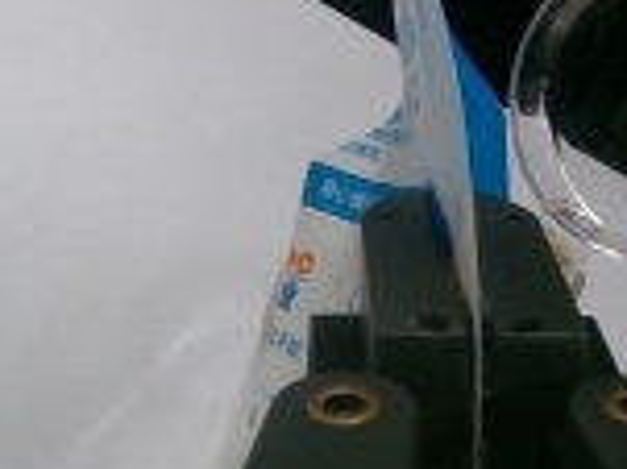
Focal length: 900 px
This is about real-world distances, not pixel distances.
spatial distance pixel (213, 383) to pixel (184, 43) - 20 cm
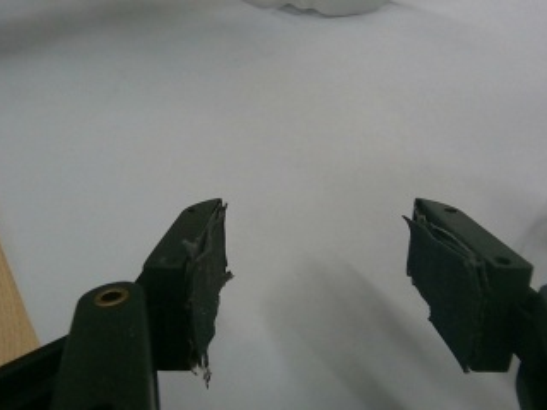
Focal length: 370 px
spatial distance pixel (88, 327) to pixel (110, 234) - 10 cm
